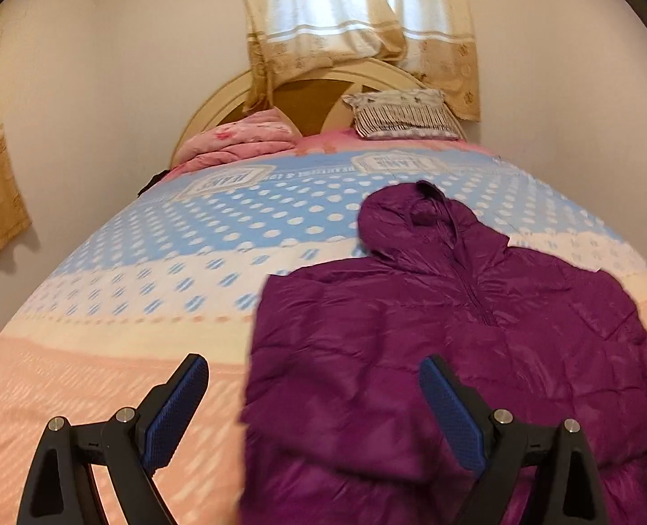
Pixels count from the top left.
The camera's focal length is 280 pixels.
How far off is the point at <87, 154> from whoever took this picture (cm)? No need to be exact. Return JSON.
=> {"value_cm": 127}
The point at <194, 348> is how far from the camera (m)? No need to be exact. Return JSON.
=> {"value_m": 0.27}
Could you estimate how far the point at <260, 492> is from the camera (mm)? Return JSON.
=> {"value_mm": 131}
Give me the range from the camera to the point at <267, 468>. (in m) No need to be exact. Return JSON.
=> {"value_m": 0.14}
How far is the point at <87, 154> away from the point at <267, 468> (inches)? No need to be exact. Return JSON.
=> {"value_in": 83}
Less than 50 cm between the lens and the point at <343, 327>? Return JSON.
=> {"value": true}
